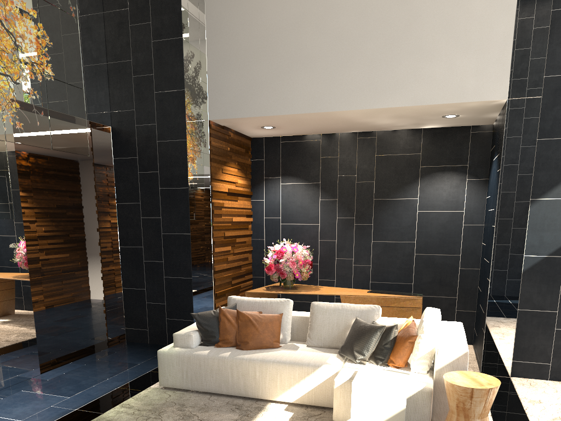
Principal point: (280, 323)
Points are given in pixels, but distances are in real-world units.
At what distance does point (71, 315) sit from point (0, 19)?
560cm

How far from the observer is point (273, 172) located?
266 inches

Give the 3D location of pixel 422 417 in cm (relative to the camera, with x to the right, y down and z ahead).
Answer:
(109, 73, 365)

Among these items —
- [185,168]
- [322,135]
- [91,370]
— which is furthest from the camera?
[322,135]

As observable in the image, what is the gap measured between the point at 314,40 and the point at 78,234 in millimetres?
6485

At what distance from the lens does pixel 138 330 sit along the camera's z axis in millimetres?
6484

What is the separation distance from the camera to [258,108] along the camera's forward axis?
5350mm

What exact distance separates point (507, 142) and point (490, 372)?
2.37 metres

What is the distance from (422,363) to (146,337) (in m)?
3.98

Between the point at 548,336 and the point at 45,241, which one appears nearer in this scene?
the point at 548,336

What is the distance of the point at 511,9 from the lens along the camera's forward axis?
14.5ft

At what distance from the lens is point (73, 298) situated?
31.4ft

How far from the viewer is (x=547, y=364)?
4953mm

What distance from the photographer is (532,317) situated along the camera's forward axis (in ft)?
16.1

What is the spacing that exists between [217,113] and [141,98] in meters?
1.04

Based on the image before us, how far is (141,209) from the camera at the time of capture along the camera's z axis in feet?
20.0

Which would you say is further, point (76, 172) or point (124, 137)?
point (76, 172)

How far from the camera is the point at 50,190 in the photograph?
8.83m

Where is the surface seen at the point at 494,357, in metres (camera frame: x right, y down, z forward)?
(2.31, 0.36, 5.10)

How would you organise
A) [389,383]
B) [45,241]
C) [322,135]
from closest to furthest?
[389,383], [322,135], [45,241]

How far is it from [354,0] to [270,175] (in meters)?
2.45

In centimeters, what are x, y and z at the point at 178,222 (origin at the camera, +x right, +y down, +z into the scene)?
(-129, -128, 596)

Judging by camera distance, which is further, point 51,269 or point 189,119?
point 51,269
